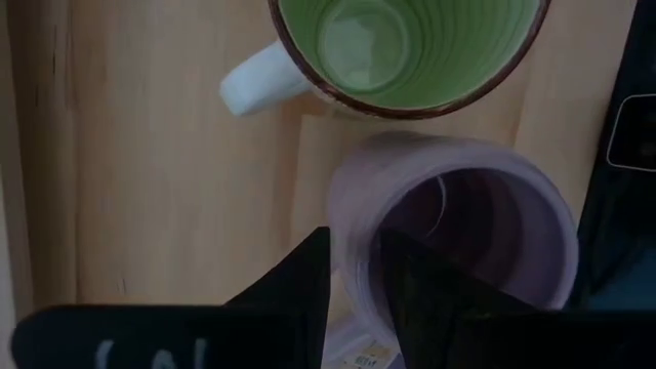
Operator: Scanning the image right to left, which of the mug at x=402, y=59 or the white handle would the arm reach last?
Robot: the white handle
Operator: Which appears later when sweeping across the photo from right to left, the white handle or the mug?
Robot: the white handle
